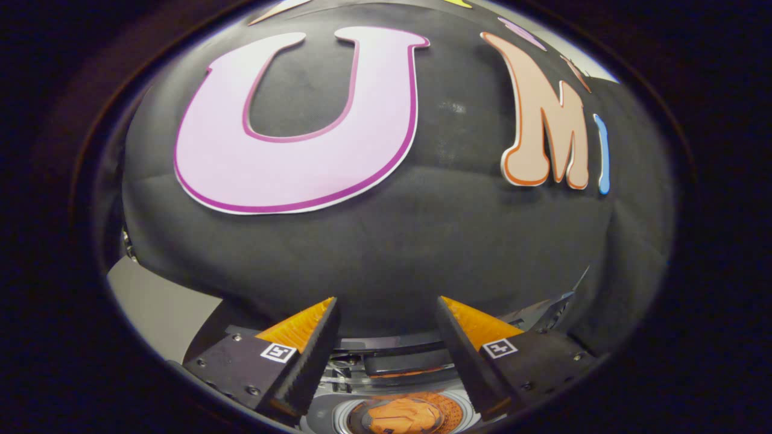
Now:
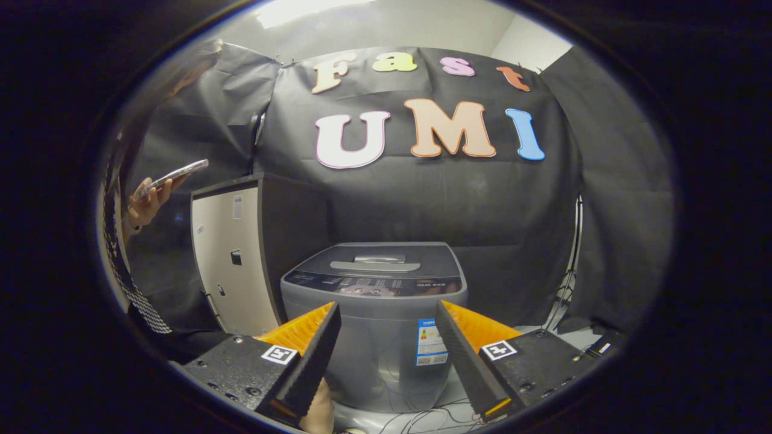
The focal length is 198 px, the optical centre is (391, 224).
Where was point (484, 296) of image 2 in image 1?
hidden
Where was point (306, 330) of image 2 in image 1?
on the gripper
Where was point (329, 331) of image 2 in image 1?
on the gripper
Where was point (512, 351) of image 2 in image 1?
on the gripper
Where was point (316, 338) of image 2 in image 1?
on the gripper
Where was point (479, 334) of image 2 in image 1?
on the gripper
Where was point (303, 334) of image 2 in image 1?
on the gripper
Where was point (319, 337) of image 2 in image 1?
on the gripper
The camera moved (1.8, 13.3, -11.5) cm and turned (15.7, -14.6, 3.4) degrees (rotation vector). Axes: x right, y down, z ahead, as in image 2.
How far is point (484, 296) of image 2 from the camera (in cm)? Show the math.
In image 1: hidden, so can't triangulate
Depth: about 40.9 cm
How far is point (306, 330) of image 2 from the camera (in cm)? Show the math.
In image 1: it moves with the camera, so can't triangulate
Depth: about 9.2 cm
